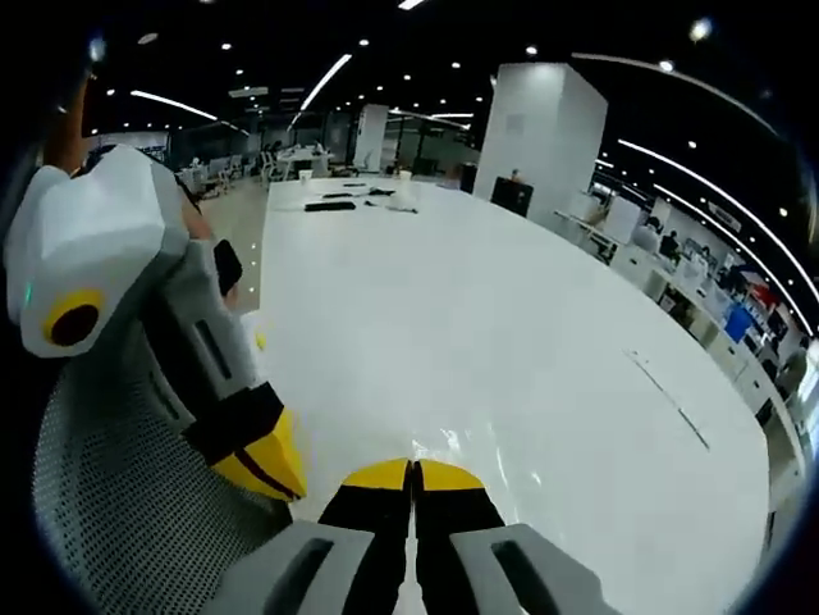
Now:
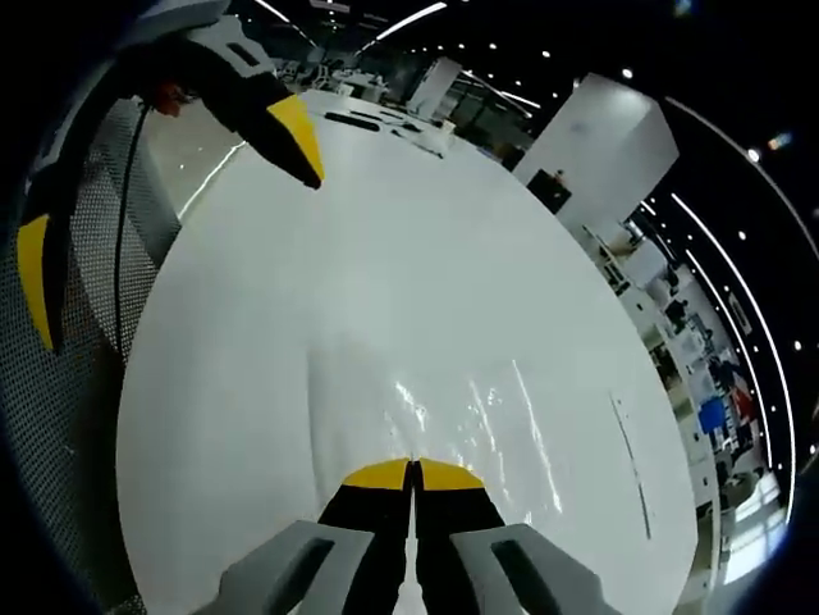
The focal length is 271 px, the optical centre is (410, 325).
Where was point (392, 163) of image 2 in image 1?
[382, 236]
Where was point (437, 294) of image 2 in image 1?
[467, 333]
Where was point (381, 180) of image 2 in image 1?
[384, 256]
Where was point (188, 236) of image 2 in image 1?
[269, 352]
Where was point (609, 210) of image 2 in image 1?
[572, 186]
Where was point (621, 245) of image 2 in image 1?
[595, 213]
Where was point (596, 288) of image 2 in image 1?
[587, 267]
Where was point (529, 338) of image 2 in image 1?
[544, 337]
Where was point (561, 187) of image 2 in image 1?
[521, 185]
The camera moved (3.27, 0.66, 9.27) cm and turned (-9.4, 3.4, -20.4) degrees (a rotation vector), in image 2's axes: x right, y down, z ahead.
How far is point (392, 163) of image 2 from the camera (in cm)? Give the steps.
In image 1: (382, 236)
Lens distortion: too large to triangulate
Estimated depth ≈ 48.3 cm
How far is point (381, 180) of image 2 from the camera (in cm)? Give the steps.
In image 1: (384, 256)
Lens distortion: too large to triangulate
Estimated depth ≈ 40.5 cm
